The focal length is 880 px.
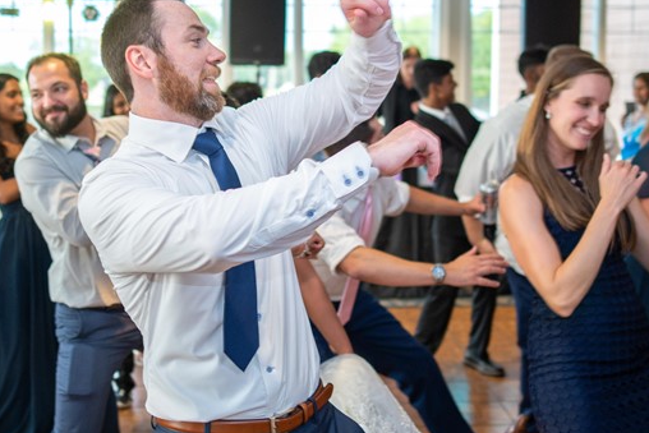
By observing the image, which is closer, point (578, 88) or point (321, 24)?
point (578, 88)

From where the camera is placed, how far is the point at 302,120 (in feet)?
6.02

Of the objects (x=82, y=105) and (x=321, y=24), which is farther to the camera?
(x=321, y=24)

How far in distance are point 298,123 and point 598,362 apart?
1.03 m

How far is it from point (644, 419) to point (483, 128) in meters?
2.24

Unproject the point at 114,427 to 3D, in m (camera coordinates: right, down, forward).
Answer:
(-0.90, 0.89, 3.79)

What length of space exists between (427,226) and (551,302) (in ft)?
14.2

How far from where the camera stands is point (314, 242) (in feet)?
8.14

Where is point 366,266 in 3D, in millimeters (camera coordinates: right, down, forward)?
(120, 142, 2558)

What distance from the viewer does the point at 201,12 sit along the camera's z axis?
9.32 metres

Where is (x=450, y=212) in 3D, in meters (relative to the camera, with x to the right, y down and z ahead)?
(0.46, -0.02, 3.25)

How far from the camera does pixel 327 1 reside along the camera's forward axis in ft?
31.8

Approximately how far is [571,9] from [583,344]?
7441 millimetres

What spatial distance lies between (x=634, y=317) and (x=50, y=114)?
2.13m

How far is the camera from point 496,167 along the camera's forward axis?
4173 millimetres

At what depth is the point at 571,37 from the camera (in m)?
9.05

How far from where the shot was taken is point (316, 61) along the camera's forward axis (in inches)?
152

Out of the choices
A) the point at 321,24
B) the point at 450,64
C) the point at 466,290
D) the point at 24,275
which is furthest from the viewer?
the point at 321,24

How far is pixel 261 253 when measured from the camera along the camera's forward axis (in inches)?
52.1

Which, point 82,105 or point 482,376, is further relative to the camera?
point 482,376

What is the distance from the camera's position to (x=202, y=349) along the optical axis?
5.34 feet

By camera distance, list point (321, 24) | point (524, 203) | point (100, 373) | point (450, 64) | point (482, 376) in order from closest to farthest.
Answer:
point (524, 203)
point (100, 373)
point (482, 376)
point (450, 64)
point (321, 24)

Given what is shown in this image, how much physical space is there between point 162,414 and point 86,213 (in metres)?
0.43
